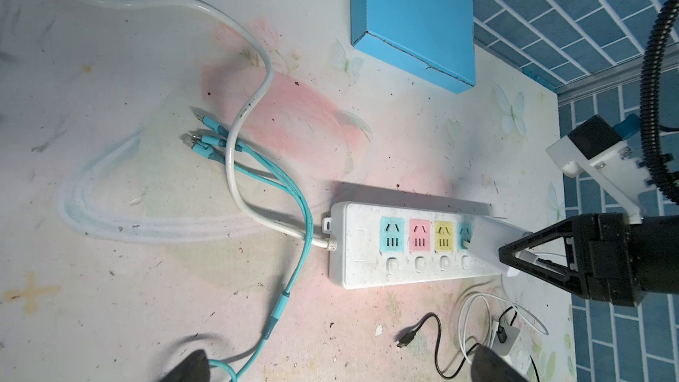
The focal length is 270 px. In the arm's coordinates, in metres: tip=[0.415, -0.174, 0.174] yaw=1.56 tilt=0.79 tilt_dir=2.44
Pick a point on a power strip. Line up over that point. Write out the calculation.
Power strip: pixel (400, 245)
Going straight down, the gripper lands at: (240, 284)
Error right in the image ≈ 0.154 m
Error up in the image ≈ 0.027 m
Image right, in the arm's axes = (cos(yaw), sin(yaw)) = (cos(1.56), sin(1.56)) = (0.011, 1.000)
Image up, in the arm's axes = (-sin(yaw), cos(yaw)) = (-1.000, 0.011)
Move = error right · image right + error up · image up = 0.154 · (0.011, 1.000) + 0.027 · (-1.000, 0.011) = (-0.025, 0.154) m
Goal = tip + move = (0.415, -0.174) + (-0.025, 0.154) = (0.390, -0.020) m
Distance to move = √((-0.025)² + 0.154²) = 0.156 m
Lined up already (within 0.02 m)? 0.156 ≥ 0.02, so no
